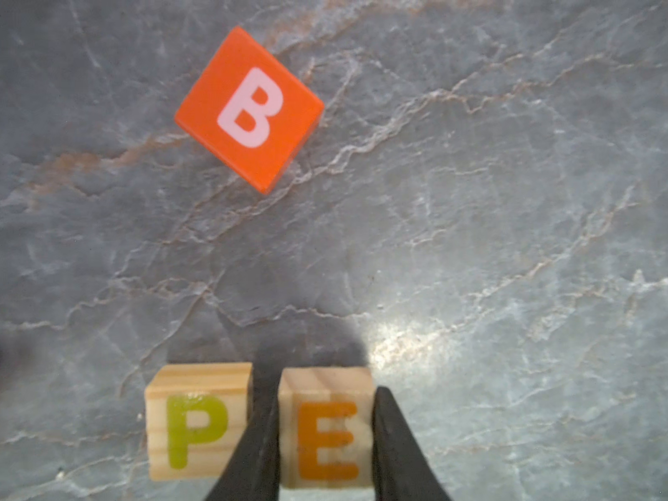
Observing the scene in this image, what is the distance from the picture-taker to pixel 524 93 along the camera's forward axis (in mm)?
101

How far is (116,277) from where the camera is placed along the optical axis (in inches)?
3.40

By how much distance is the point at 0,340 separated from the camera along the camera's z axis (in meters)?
0.083

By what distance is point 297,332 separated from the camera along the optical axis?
0.099 m

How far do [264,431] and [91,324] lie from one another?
6.6cm

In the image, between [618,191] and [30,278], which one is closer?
[30,278]

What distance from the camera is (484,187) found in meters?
0.103

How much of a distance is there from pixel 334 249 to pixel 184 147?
0.187 feet

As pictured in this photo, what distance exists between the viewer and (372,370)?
0.105 meters

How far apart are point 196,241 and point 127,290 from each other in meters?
0.027

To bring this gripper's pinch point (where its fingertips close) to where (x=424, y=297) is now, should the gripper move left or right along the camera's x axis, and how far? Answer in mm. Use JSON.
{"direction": "right", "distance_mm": 39}

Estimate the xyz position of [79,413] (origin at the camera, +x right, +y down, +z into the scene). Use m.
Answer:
(-0.086, 0.052, 0.090)

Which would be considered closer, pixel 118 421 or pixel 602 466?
pixel 118 421

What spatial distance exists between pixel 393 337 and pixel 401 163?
0.191 feet

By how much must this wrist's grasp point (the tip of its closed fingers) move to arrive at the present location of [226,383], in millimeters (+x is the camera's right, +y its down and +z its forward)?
(-27, -11, -11)

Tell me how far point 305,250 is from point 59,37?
0.303 ft

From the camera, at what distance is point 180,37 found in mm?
80

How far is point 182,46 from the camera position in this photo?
0.081 metres

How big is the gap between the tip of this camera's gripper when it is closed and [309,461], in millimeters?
15

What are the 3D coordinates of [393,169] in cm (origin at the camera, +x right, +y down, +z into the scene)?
(2.0, -2.6, 9.7)

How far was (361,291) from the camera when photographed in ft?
0.330

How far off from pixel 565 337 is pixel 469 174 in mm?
74

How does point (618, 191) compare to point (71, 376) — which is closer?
point (71, 376)

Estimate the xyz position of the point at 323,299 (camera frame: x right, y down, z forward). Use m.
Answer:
(-0.004, 0.016, 0.099)

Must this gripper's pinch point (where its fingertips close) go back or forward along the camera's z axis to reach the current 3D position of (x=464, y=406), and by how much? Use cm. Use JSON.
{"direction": "forward", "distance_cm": 1.8}
